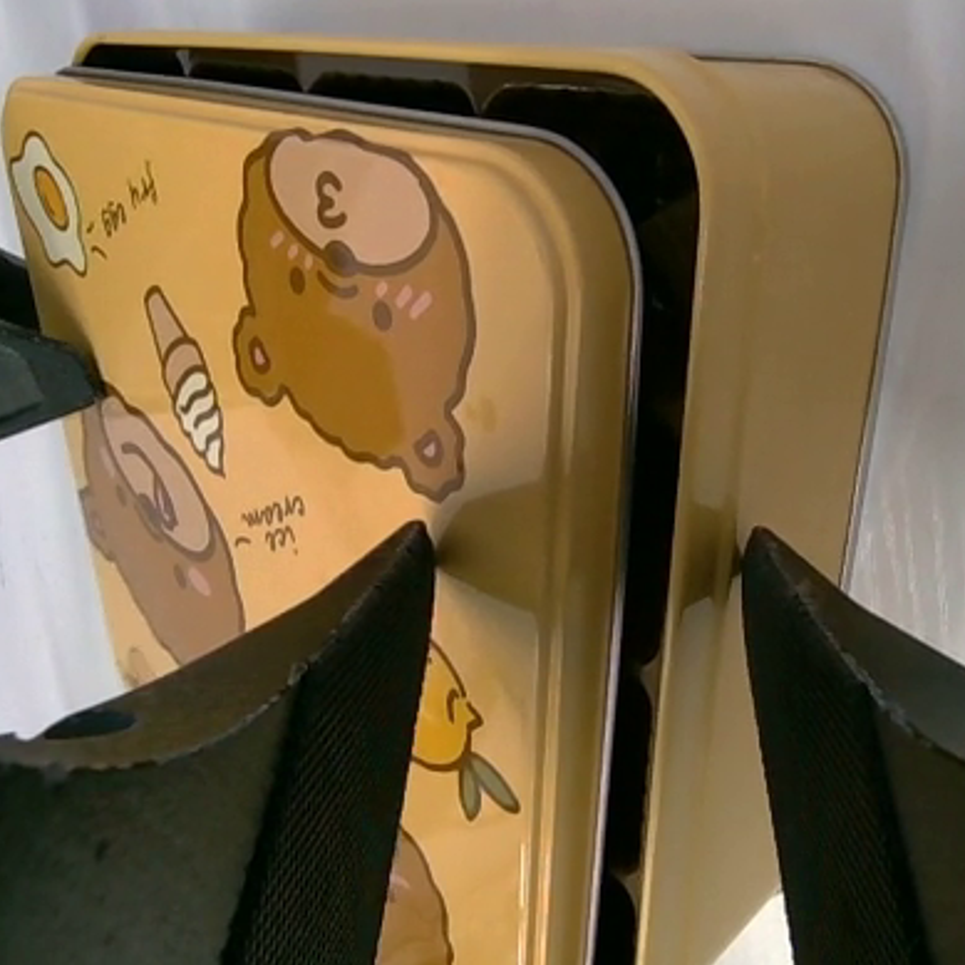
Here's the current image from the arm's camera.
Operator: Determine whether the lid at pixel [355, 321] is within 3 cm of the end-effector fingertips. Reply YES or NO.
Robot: NO.
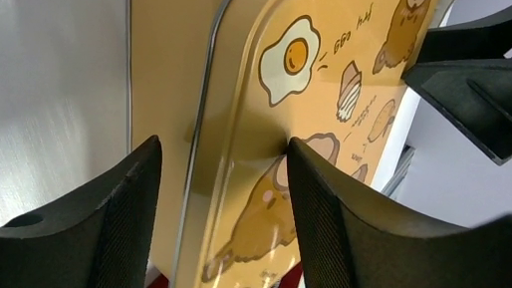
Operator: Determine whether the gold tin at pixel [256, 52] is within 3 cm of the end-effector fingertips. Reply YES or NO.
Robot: NO.
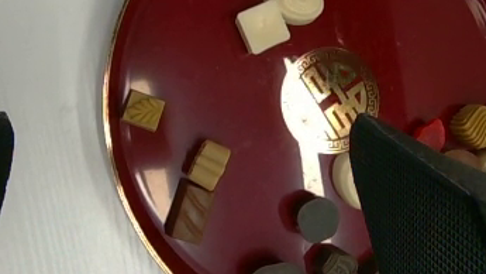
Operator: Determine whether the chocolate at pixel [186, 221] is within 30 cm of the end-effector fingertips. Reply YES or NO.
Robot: YES.
